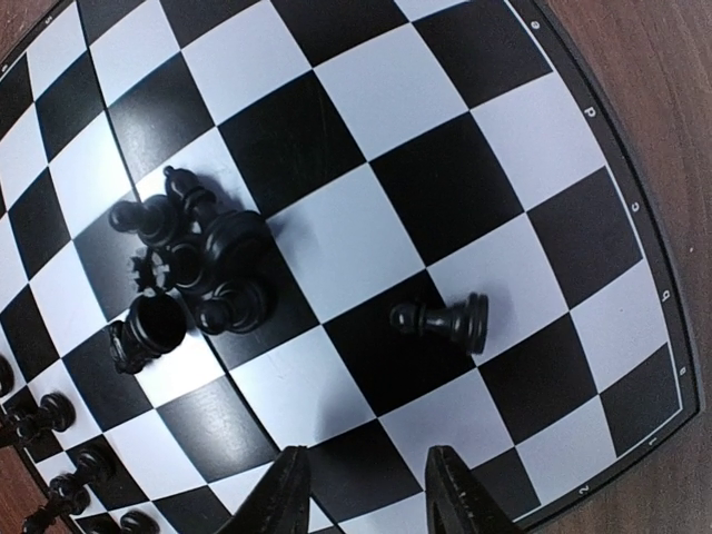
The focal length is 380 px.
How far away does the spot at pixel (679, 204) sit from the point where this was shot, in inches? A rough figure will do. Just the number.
4

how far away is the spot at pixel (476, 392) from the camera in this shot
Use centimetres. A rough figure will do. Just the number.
10

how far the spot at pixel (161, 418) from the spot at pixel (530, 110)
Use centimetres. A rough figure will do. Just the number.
15

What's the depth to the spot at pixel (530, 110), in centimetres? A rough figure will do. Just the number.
9

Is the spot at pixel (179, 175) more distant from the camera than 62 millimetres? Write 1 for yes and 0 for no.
1

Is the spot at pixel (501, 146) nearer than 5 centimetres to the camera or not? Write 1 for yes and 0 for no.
0

